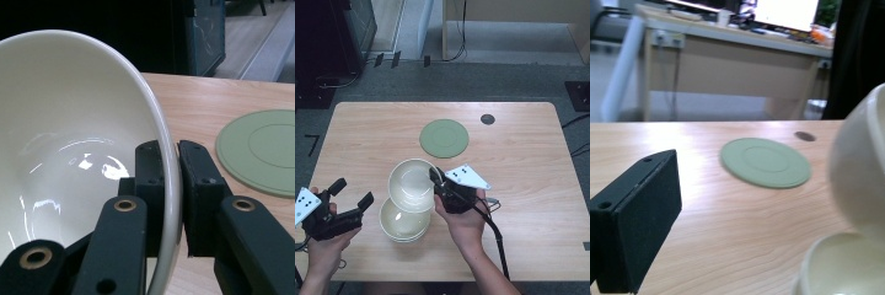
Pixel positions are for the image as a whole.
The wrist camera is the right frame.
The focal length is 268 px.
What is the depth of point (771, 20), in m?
1.927
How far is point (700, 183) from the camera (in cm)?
37.4
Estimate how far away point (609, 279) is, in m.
0.065
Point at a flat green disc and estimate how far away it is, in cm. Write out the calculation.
Position in the image: (766, 162)
Opposite edges: (721, 153), (811, 173)
Apparent size = √((811 - 721)² + (173 - 153)²) = 92 px
True size ≈ 15.7 cm
Depth = focal length · true size / apparent size = 268 · 15.7 / 92 = 45.7 cm
